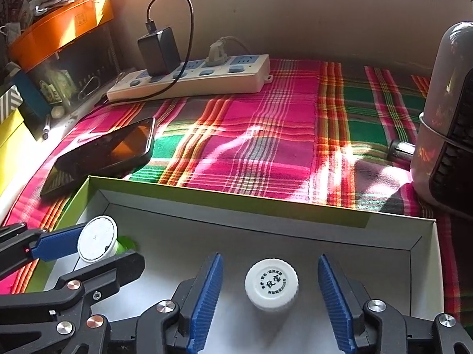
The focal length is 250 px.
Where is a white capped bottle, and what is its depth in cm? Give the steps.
Position in the image: (271, 283)
Endpoints: (244, 287), (298, 283)
Size in pixels = √((298 − 244)² + (287 − 283)²) = 54 px
Actual size ≈ 2.6 cm
Depth = focal length × actual size ÷ size in pixels = 250 × 2.6 ÷ 54 = 12.0 cm
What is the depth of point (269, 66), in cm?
30.3
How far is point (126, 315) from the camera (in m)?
0.126
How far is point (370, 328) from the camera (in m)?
0.071
